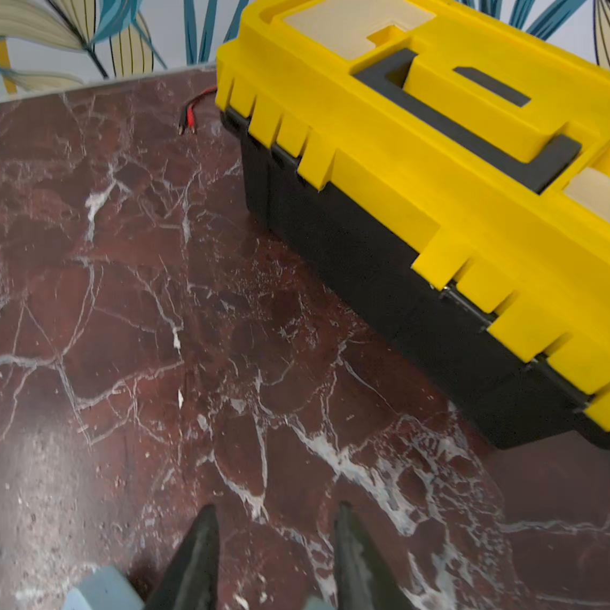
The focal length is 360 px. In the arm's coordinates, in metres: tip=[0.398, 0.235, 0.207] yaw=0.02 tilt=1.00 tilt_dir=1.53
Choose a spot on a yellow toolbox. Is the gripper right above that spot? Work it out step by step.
Yellow toolbox: at (548, 228)
Going straight down, the gripper lands at: (251, 536)
Offset right in the picture ≈ 0.127 m
Offset up in the picture ≈ 0.113 m
Picture right, in the arm's axes = (cos(yaw), sin(yaw)) = (cos(0.02), sin(0.02)) = (1.000, 0.020)
Picture up, in the arm's axes = (-sin(yaw), cos(yaw)) = (-0.020, 1.000)
Move = offset right × picture right + offset up × picture up = 0.127 × (1.000, 0.020) + 0.113 × (-0.020, 1.000) = (0.125, 0.116) m
Target = tip + move = (0.398, 0.235) + (0.125, 0.116) = (0.523, 0.351) m
Distance to move = √(0.125² + 0.116²) = 0.171 m
Lined up (within 0.02 m)? 0.171 ≥ 0.02, so no
